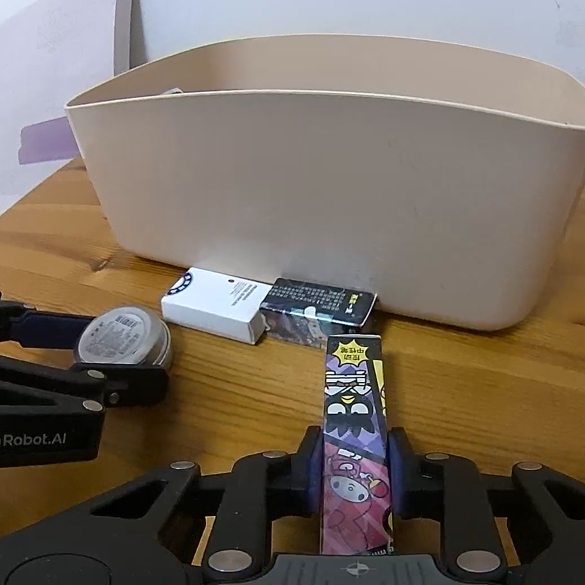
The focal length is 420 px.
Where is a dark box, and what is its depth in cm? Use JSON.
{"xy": [302, 312], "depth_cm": 19.4}
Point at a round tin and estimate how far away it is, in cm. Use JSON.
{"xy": [127, 335], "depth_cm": 18.4}
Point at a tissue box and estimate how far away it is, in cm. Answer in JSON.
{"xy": [208, 302], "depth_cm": 21.0}
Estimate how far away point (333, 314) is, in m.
0.19
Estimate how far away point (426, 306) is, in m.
0.20
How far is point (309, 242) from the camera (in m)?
0.19
